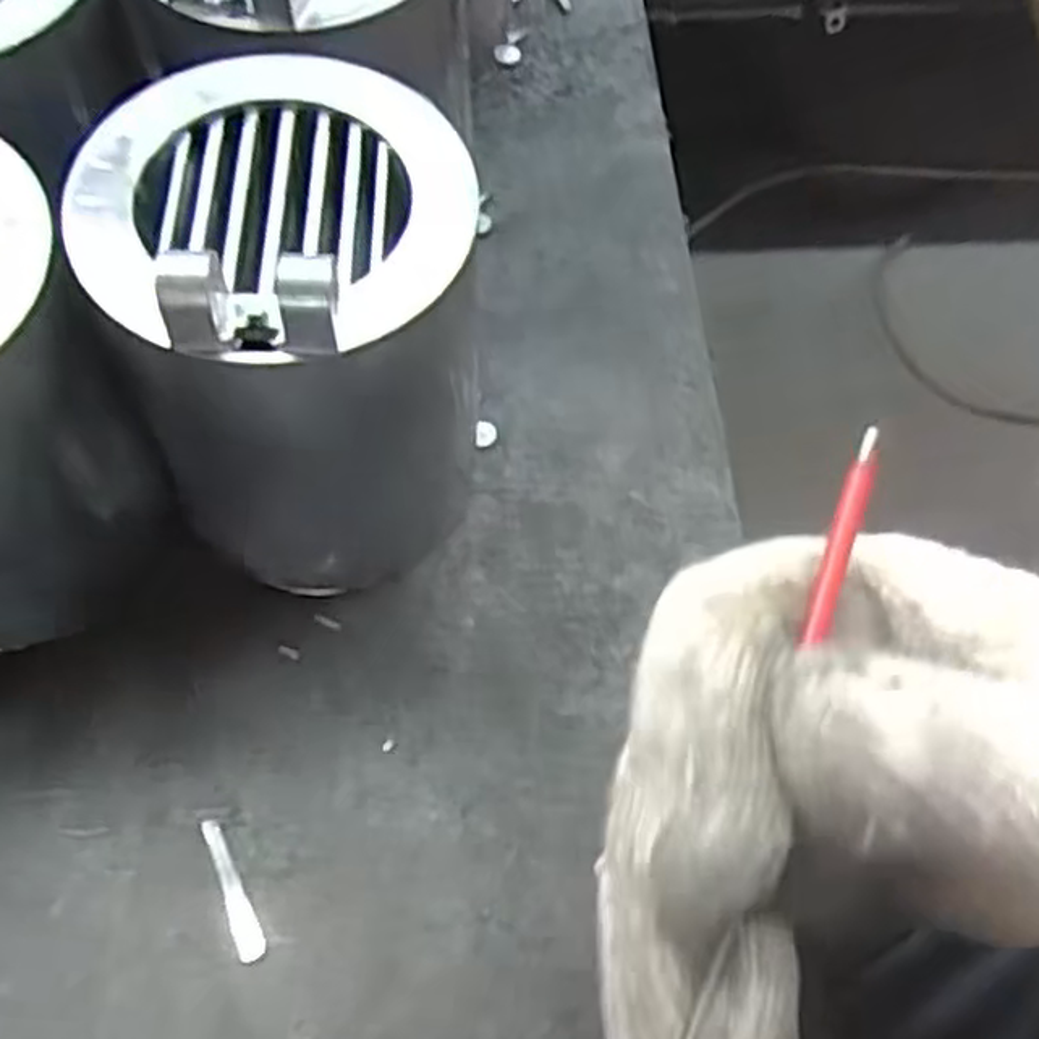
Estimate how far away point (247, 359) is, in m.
0.236
